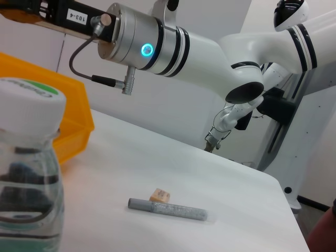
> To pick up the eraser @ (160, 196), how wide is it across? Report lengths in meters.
~0.027 meters
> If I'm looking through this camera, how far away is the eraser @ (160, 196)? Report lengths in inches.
~17.5 inches
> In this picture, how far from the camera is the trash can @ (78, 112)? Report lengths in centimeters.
~47.9 centimeters
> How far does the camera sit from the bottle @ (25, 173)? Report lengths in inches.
~6.5 inches
